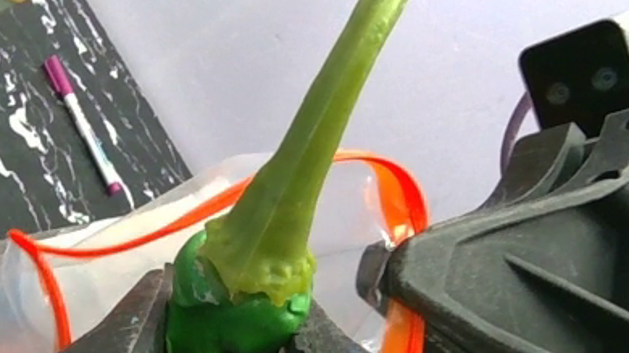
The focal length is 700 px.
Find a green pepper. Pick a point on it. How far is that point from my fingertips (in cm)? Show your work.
Where the fingertips would meet: pixel (224, 297), depth: about 14.9 cm
Green pepper: pixel (244, 263), depth: about 11.0 cm
Forward = object depth - fingertip depth = 11.0 - 14.9 = -3.9 cm
Right of the fingertips: about 0.4 cm
Down from the fingertips: about -1.0 cm
Distance = sqrt(forward^2 + right^2 + down^2) = sqrt((-3.9)^2 + 0.4^2 + (-1.0)^2) = 4.0 cm
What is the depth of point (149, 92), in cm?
78.8
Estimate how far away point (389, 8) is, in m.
0.101
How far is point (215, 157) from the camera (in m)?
0.799
